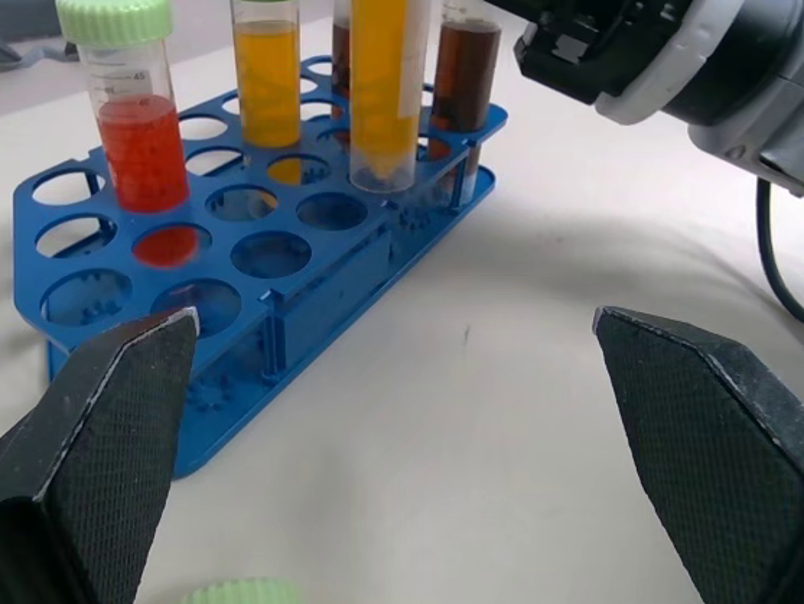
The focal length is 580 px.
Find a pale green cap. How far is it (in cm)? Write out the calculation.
Position in the image: (266, 600)
Endpoints: (182, 600), (300, 600)
Size in the image = 300 - 182 = 118 px
Actual size ~ 2.8 cm
Depth = focal length * actual size / size in the image = 580 * 2.8 / 118 = 13.8 cm
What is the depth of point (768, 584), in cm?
6.1
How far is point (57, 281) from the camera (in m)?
0.191
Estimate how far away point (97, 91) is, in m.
0.196
